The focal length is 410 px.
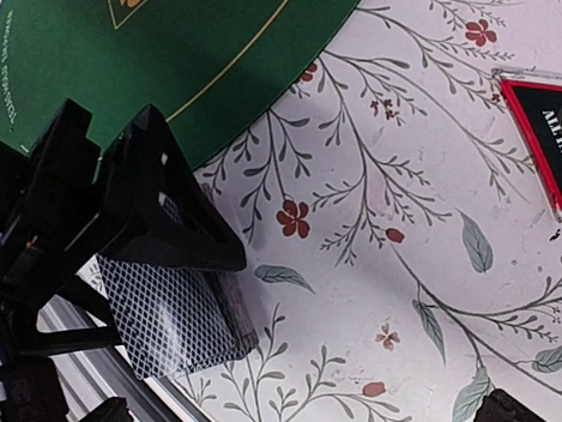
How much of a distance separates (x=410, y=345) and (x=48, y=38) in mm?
373

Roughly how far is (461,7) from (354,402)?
0.622 ft

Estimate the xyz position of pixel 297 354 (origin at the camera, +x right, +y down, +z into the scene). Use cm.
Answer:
(0.8, 6.8, 18.7)

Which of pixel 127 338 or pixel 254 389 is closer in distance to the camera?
pixel 127 338

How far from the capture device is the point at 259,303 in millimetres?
198

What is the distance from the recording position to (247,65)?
0.21 m

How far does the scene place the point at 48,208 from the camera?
11.2 cm

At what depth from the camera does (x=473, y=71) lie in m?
0.16

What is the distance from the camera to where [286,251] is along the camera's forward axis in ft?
0.63

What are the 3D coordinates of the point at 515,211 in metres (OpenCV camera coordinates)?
(0.095, 0.000, 0.147)

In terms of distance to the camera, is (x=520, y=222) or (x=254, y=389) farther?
(x=254, y=389)

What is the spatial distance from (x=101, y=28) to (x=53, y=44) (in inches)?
2.84

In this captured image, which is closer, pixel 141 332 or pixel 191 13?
pixel 141 332

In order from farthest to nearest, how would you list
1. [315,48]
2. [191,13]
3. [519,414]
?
[191,13] → [315,48] → [519,414]

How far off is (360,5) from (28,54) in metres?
0.32

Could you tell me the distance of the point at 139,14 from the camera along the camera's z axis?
25.1 centimetres

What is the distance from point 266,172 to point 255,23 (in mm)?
84

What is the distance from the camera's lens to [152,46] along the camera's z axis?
241 millimetres

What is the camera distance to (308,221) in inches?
7.42

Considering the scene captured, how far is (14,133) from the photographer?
321mm

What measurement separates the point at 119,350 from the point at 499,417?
0.842 ft

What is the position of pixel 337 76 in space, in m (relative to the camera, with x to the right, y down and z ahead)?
(0.026, -0.064, 0.186)

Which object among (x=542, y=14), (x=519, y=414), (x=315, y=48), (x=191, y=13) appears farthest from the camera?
(x=191, y=13)
